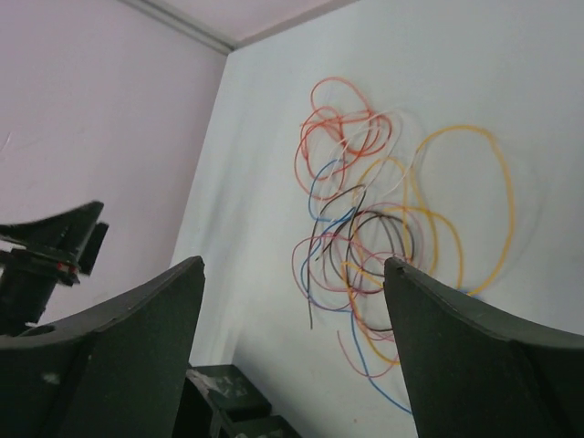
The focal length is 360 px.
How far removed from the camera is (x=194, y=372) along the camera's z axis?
434 millimetres

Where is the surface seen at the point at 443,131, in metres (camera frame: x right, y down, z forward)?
(0.131, -0.080, 0.316)

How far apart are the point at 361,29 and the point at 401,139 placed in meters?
0.174

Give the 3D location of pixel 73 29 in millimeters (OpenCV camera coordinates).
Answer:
(-407, -351, 645)

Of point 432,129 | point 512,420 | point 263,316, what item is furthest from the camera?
point 263,316

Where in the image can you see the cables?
(383, 219)

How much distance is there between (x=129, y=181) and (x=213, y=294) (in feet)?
1.098

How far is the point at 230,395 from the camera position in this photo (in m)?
0.417

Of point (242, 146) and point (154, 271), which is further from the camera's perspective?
point (154, 271)

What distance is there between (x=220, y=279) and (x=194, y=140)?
373 mm

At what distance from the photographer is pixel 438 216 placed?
304mm

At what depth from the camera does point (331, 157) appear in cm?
43.0

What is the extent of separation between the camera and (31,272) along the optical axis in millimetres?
408

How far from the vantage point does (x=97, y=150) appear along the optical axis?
0.708 meters

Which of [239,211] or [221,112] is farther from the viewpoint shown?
[221,112]

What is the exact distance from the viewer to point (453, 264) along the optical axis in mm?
286

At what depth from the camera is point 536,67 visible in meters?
0.265
